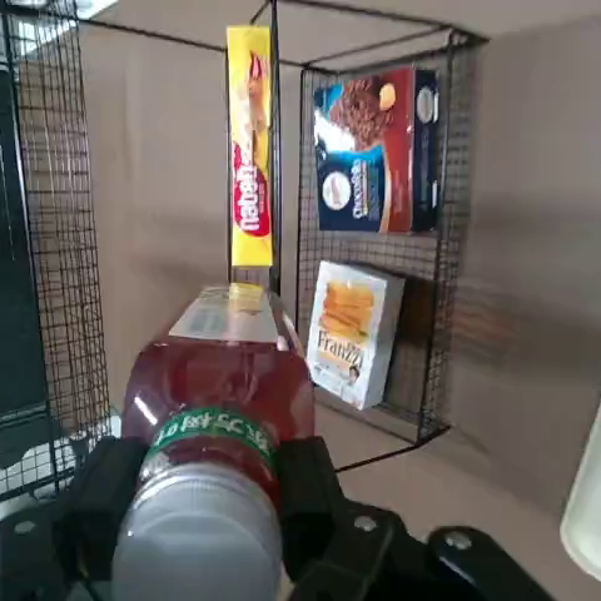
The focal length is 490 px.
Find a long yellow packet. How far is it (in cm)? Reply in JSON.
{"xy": [251, 163], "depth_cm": 40.4}
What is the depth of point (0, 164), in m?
1.504
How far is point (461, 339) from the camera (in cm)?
50.8
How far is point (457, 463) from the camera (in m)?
0.532
